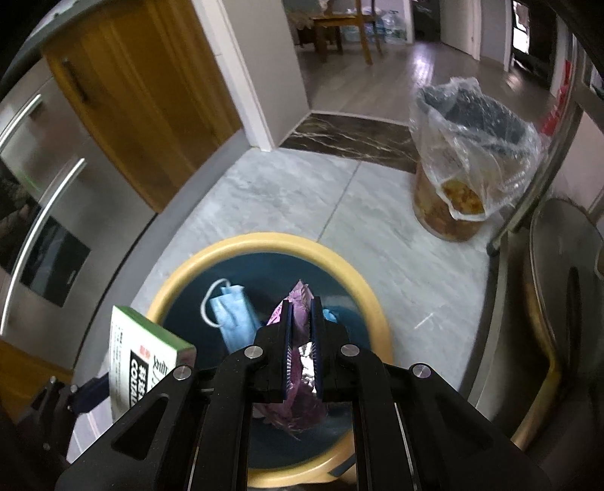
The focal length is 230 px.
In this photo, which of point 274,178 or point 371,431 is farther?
point 274,178

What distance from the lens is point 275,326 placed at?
96 millimetres

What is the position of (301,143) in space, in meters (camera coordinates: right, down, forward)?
(-0.002, -0.379, 0.768)

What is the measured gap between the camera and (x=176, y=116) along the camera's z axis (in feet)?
1.65

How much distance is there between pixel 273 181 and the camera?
68.6 cm

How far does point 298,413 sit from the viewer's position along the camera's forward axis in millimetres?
111

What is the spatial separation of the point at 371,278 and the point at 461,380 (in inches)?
11.65

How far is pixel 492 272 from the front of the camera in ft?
1.33

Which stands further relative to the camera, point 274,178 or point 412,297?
point 274,178

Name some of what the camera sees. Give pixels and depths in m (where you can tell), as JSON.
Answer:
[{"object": "blue face mask", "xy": [232, 317], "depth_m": 0.259}, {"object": "steel fridge", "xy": [42, 196]}, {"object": "purple snack wrapper", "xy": [300, 302], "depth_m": 0.121}, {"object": "wooden door", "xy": [125, 98]}, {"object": "clear plastic bag", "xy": [464, 166]}, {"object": "box", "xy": [140, 355], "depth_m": 0.102}]

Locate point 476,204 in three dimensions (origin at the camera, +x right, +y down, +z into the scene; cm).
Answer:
(32.2, -8.4, 33.3)

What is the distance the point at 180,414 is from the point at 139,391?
0.10 meters

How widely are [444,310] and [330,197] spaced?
40.0 centimetres

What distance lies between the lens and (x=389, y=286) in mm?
454

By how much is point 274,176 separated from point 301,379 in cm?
66.7

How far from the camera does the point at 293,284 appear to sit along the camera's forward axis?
288 mm

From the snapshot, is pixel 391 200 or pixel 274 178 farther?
pixel 274 178

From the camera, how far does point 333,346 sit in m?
0.08
